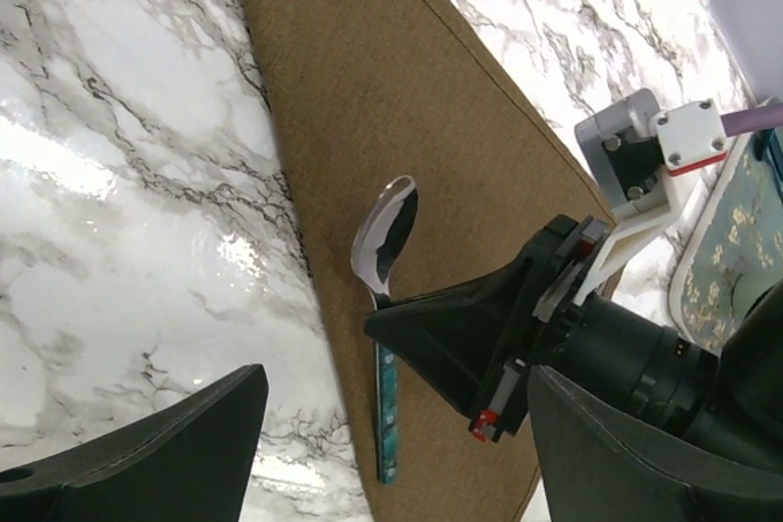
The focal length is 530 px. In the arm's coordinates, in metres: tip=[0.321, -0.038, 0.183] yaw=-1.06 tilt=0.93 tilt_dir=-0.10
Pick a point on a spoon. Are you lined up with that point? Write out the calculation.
Spoon: at (382, 234)
Where the gripper would land, going straight down: (217, 309)
Error right in the picture ≈ 0.066 m
Error up in the picture ≈ 0.039 m
Picture right, in the arm's axes = (cos(yaw), sin(yaw)) = (cos(-1.06), sin(-1.06)) = (0.489, -0.872)
Picture up, in the arm's axes = (-sin(yaw), cos(yaw)) = (0.872, 0.489)
Move = error right · picture right + error up · picture up = 0.066 · (0.489, -0.872) + 0.039 · (0.872, 0.489) = (0.066, -0.038) m
New position = tip + move = (0.321, -0.038) + (0.066, -0.038) = (0.387, -0.076) m
Distance to move = √(0.066² + (-0.038)²) = 0.076 m
Lined up (within 0.02 m)? 0.076 ≥ 0.02, so no
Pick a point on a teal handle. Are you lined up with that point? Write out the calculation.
Teal handle: at (389, 470)
Where the gripper would land, going straight down: (217, 309)
Error right in the picture ≈ 0.104 m
Error up in the picture ≈ -0.119 m
Picture right, in the arm's axes = (cos(yaw), sin(yaw)) = (cos(-1.06), sin(-1.06)) = (0.489, -0.872)
Picture up, in the arm's axes = (-sin(yaw), cos(yaw)) = (0.872, 0.489)
Move = error right · picture right + error up · picture up = 0.104 · (0.489, -0.872) + (-0.119) · (0.872, 0.489) = (-0.053, -0.149) m
New position = tip + move = (0.321, -0.038) + (-0.053, -0.149) = (0.268, -0.187) m
Distance to move = √((-0.053)² + (-0.149)²) = 0.158 m
Lined up (within 0.02 m)? 0.158 ≥ 0.02, so no
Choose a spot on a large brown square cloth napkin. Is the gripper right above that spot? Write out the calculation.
Large brown square cloth napkin: at (385, 89)
Where the gripper would land, going straight down: (217, 309)
Error right in the picture ≈ 0.104 m
Error up in the picture ≈ 0.125 m
Picture right, in the arm's axes = (cos(yaw), sin(yaw)) = (cos(-1.06), sin(-1.06)) = (0.489, -0.872)
Picture up, in the arm's axes = (-sin(yaw), cos(yaw)) = (0.872, 0.489)
Move = error right · picture right + error up · picture up = 0.104 · (0.489, -0.872) + 0.125 · (0.872, 0.489) = (0.160, -0.030) m
New position = tip + move = (0.321, -0.038) + (0.160, -0.030) = (0.481, -0.068) m
Distance to move = √(0.160² + (-0.030)²) = 0.163 m
Lined up (within 0.02 m)? 0.163 ≥ 0.02, so no
